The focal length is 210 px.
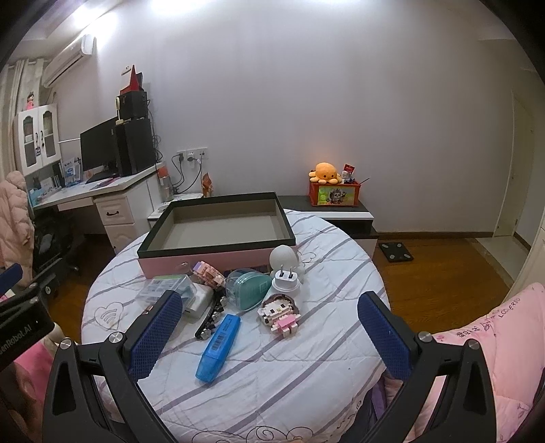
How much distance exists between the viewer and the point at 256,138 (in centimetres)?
135.0

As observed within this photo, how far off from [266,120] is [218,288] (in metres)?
1.304

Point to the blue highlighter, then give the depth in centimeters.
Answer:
(218, 344), 22.3 centimeters

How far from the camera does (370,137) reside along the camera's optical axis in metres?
1.297

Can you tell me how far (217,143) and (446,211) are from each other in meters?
2.190

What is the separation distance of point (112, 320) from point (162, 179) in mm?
1347

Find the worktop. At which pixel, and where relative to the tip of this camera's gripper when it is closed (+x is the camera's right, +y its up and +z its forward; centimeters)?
[307, 368], offset (4.3, -11.7, 7.3)

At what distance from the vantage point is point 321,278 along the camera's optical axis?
0.337m

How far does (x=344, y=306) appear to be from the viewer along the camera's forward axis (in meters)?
0.279

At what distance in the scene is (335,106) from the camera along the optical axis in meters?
1.208

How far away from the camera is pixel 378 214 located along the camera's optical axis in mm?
1594

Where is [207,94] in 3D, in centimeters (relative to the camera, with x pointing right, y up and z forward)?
(-42.7, 97.1, 118.4)

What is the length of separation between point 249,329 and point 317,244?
23.4cm

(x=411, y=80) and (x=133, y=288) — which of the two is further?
(x=411, y=80)

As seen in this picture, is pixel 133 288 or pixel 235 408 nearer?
pixel 235 408

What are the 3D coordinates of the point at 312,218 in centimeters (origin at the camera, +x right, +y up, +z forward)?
(11.0, 3.7, 51.5)

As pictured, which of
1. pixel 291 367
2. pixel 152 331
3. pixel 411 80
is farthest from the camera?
pixel 411 80

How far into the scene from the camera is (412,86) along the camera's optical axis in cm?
103.5

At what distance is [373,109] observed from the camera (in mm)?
1186
